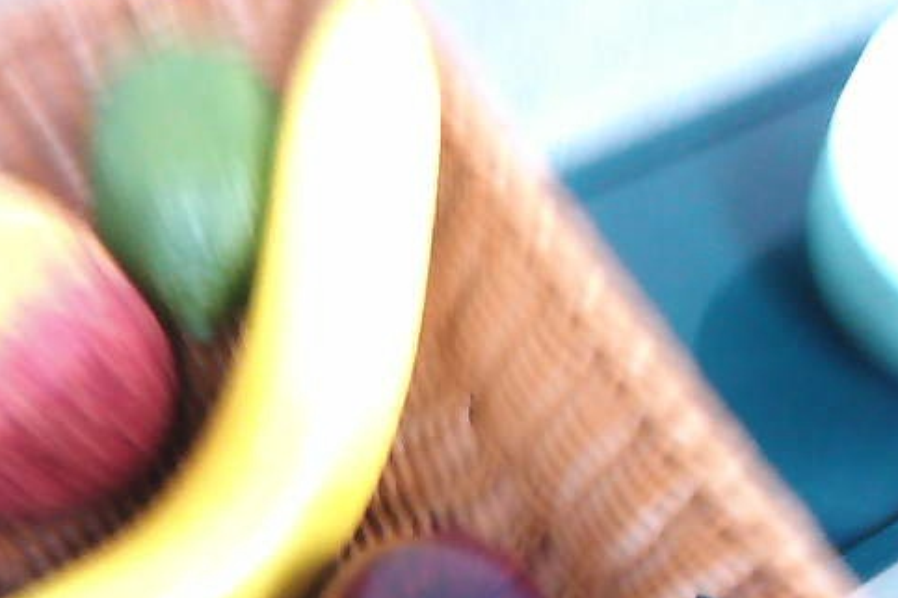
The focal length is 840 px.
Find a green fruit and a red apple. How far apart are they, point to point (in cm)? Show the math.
Green fruit: pixel (186, 114), depth ≈ 21.8 cm
Red apple: pixel (13, 370), depth ≈ 17.7 cm
Offset across the image ≈ 7.2 cm
Depth offset = 21.8 − 17.7 = 4.1 cm
Straight-line distance = √(offset across the image² + depth offset²) = √(7.2² + 4.1²) = 8.3 cm
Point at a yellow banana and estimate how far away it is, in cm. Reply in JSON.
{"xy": [268, 494], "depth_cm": 19.2}
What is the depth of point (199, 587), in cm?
18.3
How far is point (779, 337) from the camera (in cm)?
27.4
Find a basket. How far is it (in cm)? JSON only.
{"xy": [566, 439], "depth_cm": 22.0}
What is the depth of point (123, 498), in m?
0.23
